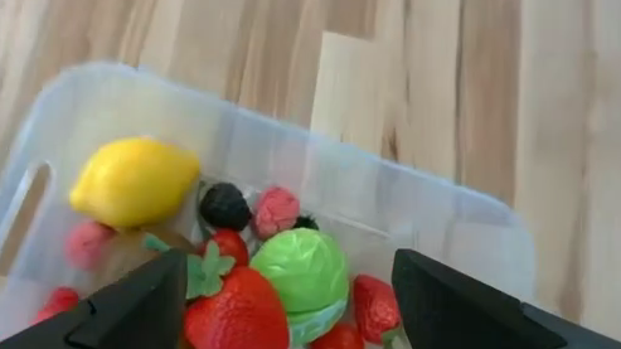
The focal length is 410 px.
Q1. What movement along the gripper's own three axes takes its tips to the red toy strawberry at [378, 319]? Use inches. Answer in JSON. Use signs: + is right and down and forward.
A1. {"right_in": 1.8, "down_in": 2.5, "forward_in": 2.6}

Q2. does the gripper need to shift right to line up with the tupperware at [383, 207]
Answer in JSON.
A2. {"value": true}

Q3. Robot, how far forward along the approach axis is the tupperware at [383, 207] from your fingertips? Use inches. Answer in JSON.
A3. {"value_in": 4.7}

